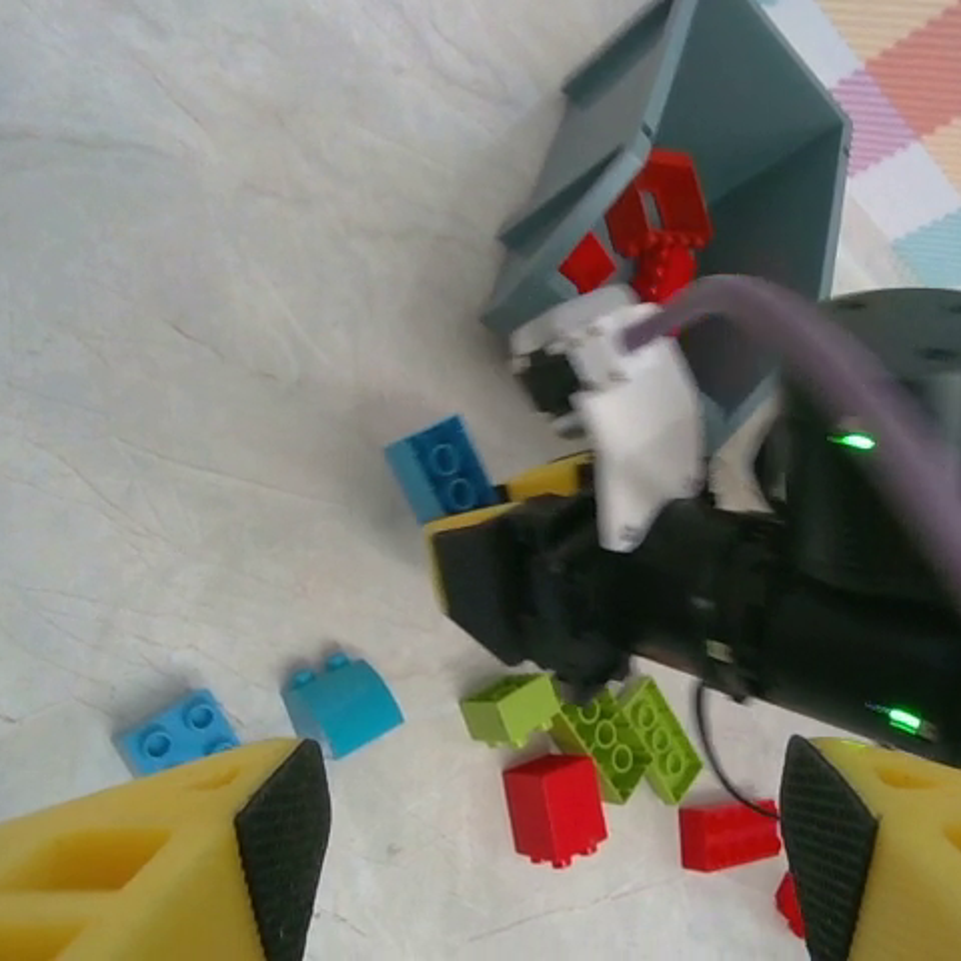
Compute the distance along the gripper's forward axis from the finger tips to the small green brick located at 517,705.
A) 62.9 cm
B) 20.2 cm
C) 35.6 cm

B

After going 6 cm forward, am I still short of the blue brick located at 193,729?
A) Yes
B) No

A

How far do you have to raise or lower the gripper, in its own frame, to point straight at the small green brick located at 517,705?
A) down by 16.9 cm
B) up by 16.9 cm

A

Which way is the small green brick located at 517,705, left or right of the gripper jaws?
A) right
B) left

B

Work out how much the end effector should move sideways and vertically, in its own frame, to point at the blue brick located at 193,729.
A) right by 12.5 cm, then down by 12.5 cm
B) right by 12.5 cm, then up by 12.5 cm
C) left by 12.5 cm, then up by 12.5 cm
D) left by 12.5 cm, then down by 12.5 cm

D

